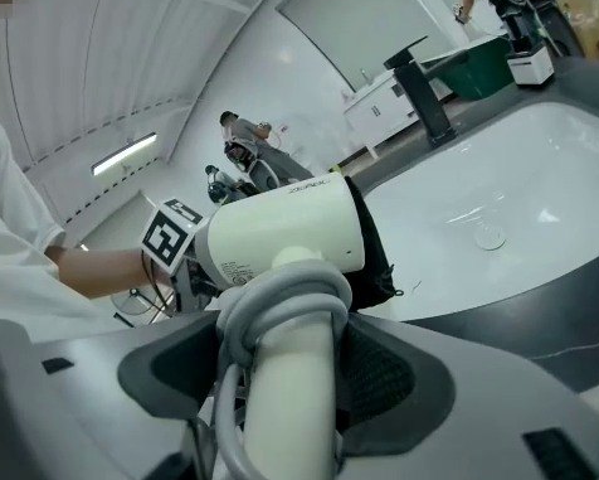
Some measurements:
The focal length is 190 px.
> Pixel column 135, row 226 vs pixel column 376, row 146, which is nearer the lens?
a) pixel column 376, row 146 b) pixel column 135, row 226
a) pixel column 376, row 146
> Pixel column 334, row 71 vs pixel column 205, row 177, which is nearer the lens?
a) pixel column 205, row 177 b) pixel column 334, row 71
b) pixel column 334, row 71
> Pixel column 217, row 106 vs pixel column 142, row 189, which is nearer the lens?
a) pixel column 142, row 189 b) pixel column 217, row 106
b) pixel column 217, row 106
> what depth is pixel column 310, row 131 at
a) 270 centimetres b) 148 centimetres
a) 270 centimetres
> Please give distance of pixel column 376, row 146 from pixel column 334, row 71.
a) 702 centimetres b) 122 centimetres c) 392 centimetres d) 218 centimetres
b) 122 centimetres
